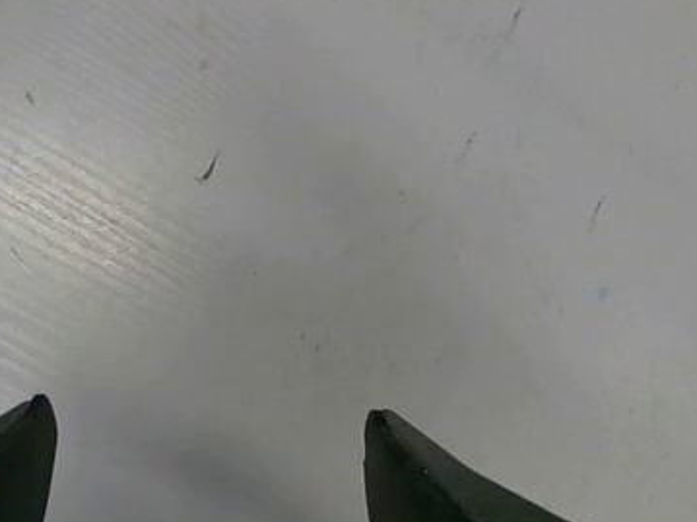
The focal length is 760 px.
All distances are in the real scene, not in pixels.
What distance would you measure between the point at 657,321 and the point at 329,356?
14.9 cm

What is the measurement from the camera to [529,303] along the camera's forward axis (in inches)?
12.86

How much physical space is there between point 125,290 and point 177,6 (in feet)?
0.35

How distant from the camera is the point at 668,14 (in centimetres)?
36.0

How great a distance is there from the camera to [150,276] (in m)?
0.28

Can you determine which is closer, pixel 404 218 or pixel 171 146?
pixel 171 146

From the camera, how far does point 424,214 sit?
0.31 metres

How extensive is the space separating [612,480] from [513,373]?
66 millimetres

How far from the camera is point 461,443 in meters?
0.31

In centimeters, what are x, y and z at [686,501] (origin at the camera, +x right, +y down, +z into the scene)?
(14.7, 10.6, 34.6)

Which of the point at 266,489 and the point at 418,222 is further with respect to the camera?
the point at 418,222

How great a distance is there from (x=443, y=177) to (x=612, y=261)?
0.08 metres

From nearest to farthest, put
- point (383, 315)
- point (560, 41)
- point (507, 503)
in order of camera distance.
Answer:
point (507, 503) < point (383, 315) < point (560, 41)

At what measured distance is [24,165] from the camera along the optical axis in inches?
10.35

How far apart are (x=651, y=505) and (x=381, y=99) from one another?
20.8 centimetres

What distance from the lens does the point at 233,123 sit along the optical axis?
29.0 centimetres

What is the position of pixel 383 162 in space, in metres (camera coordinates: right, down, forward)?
(0.013, -0.038, 0.310)

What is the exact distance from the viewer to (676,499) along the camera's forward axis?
344 mm

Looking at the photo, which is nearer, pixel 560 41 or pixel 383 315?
pixel 383 315

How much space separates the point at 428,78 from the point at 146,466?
188mm

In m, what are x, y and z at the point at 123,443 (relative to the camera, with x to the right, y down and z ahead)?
(-0.082, 0.067, 0.267)

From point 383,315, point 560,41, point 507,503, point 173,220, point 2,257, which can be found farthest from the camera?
point 560,41

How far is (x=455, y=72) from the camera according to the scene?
0.32m
